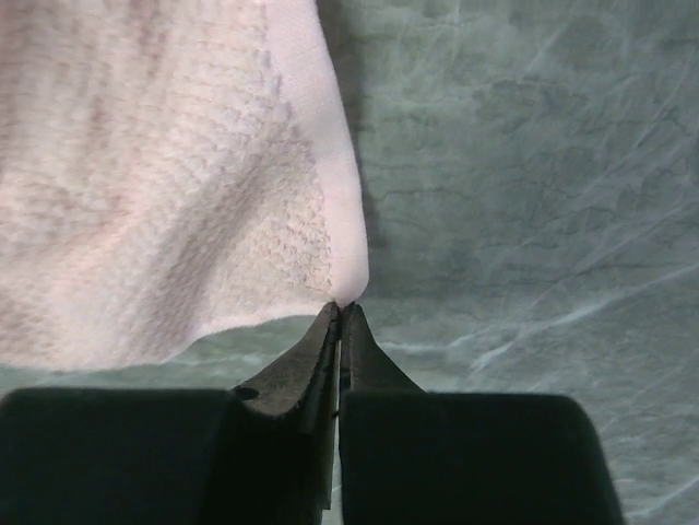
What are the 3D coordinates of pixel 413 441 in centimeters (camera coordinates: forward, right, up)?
(3.2, 0.4, -1.3)

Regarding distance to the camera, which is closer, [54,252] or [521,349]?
[54,252]

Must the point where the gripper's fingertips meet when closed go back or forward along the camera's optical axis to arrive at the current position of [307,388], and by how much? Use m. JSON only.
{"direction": "back", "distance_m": 0.072}

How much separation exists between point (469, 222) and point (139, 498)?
122 mm

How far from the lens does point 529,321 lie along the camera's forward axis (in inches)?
6.39

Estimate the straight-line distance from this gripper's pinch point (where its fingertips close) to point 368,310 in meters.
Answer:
0.02

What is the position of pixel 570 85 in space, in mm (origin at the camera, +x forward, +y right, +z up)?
(109, 54, 45)

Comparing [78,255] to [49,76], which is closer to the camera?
[49,76]

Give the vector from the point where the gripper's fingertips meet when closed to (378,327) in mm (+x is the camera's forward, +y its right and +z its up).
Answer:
(21, 13, -8)

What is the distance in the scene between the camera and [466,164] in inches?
4.89

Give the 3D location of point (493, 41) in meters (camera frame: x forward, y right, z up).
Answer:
(0.104, 0.033, 0.053)

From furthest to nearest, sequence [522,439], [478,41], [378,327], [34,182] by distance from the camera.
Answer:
[378,327] → [34,182] → [478,41] → [522,439]

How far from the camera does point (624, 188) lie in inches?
4.96

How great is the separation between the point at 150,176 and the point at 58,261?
0.179ft

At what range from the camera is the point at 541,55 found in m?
0.10

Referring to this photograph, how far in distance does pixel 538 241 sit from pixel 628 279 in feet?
0.12

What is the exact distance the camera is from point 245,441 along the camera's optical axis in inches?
1.58

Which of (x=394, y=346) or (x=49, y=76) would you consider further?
(x=394, y=346)

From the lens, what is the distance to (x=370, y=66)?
0.358ft

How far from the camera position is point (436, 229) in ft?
0.46

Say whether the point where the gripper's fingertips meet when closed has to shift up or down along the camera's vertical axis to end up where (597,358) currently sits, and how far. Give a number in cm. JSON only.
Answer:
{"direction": "down", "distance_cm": 2.1}

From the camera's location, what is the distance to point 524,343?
171 mm

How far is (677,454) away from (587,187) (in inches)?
6.93

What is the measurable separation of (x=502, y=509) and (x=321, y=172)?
0.11 metres

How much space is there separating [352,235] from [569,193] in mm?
67

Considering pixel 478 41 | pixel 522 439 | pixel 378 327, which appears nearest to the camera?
pixel 522 439

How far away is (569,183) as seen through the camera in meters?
0.13
